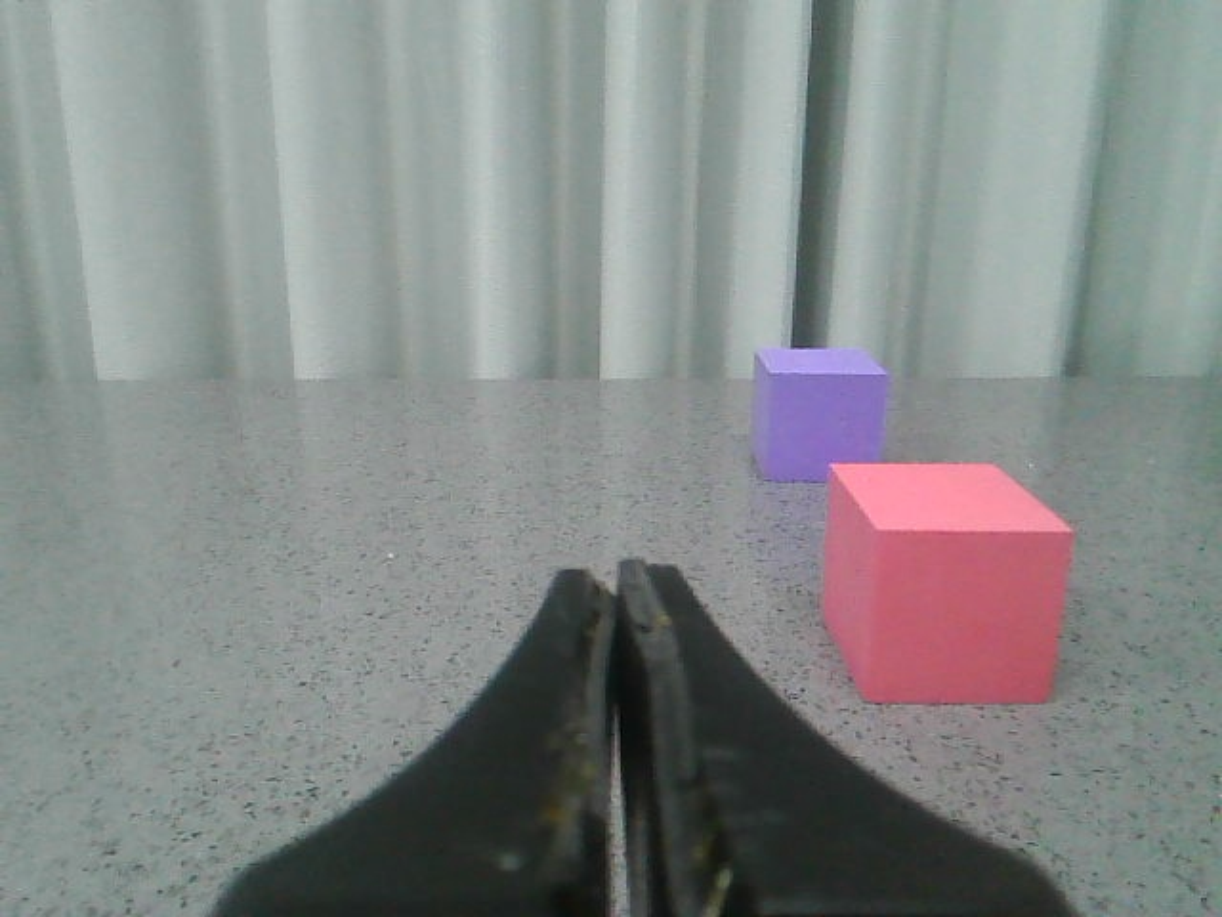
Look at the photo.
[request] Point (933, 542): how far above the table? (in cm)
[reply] about 5.6 centimetres
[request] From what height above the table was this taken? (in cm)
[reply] about 17.3 centimetres
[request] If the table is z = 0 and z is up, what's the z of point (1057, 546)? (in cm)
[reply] about 5.5 centimetres
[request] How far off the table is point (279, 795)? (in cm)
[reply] about 0.0 centimetres
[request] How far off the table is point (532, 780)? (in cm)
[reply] about 12.9 centimetres
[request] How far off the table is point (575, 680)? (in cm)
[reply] about 12.6 centimetres
